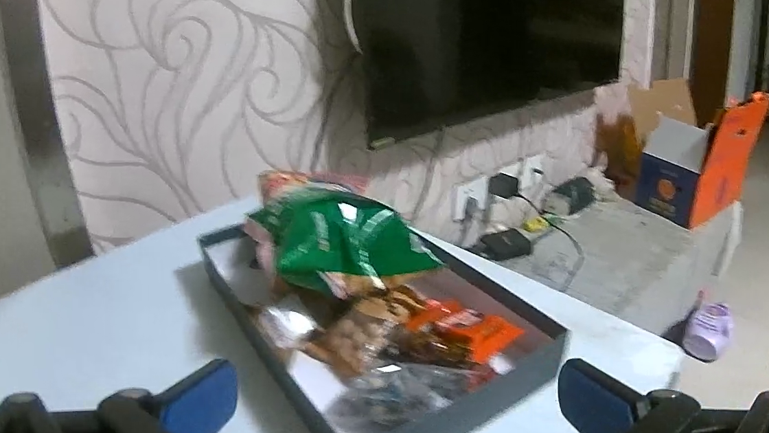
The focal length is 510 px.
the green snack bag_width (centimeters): 7
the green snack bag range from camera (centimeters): 35
